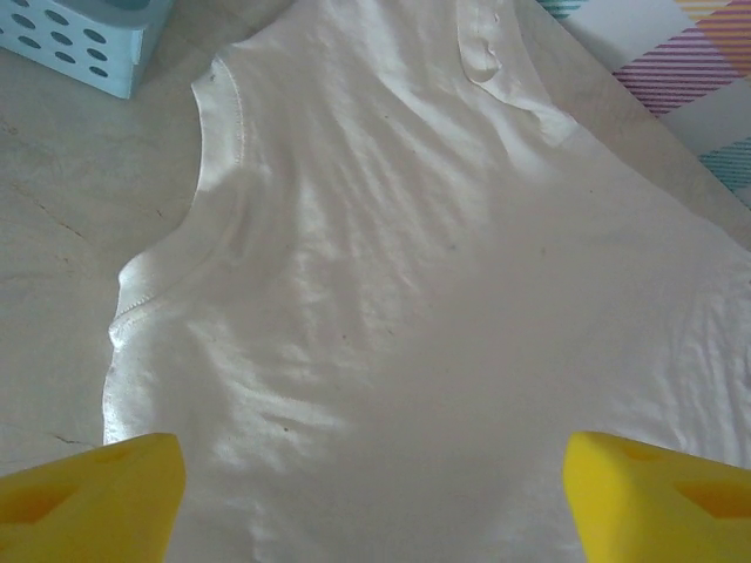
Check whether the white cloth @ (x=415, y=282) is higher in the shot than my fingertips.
Yes.
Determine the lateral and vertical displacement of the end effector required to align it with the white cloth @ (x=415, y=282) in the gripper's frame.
Go 3.3 centimeters to the right and 7.2 centimeters down.
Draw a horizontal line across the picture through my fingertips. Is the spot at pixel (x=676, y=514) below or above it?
The spot at pixel (x=676, y=514) appears below the fingertips in the picture.
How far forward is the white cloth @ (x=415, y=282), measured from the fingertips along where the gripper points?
Estimated 22.9 centimeters.
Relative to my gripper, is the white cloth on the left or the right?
right
